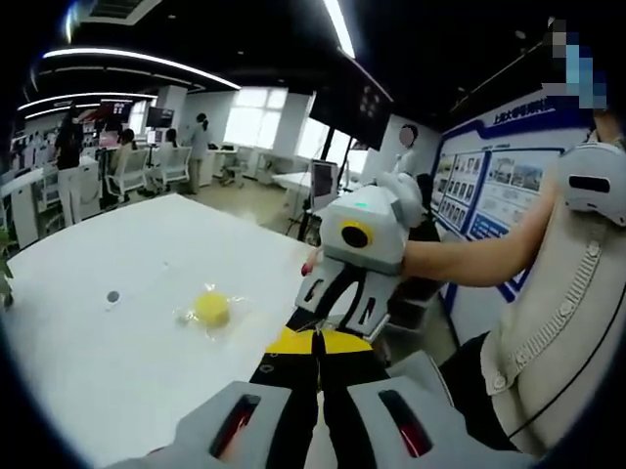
Query: how far is the spot at (220, 71) from the spot at (208, 95) in real life
Report lengths in meters.
Result: 1.7
Query: how far is the spot at (238, 322) from the spot at (382, 131) in real life
Report lengths in meters.
Result: 1.2
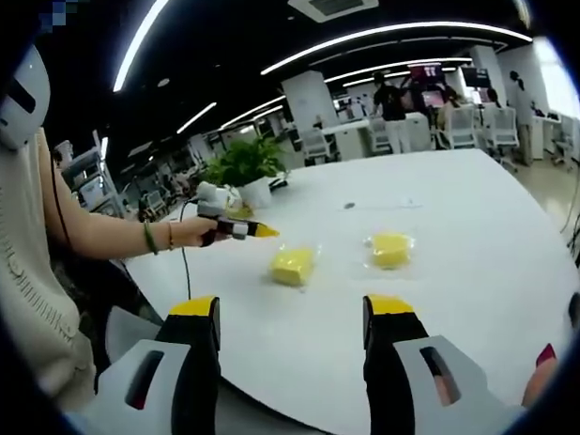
Query: how far is the spot at (196, 143) from the spot at (371, 117) in real life
Report lengths in meters.
Result: 4.5
Query: how far is the spot at (133, 271) from the spot at (324, 354) in real life
Report lengths in meters.
Result: 1.0
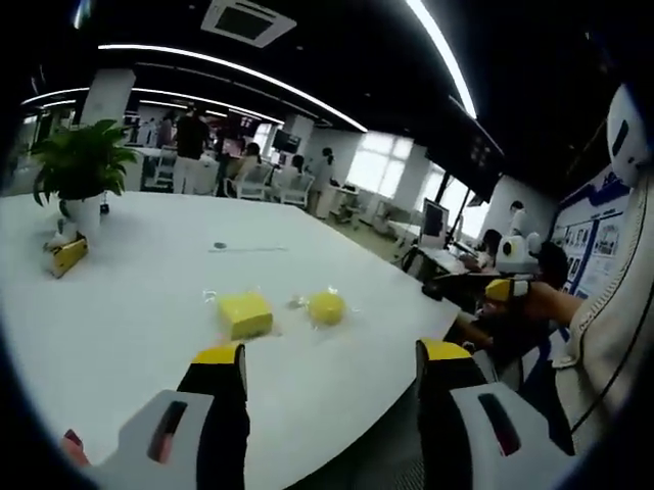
Query: how far is the spot at (264, 203) from the round block seen at (327, 305) in real life
Report lengths in meters.
Result: 1.0
Query: how far is the spot at (264, 175) from the spot at (372, 175) in real life
Report lengths in meters.
Result: 3.5
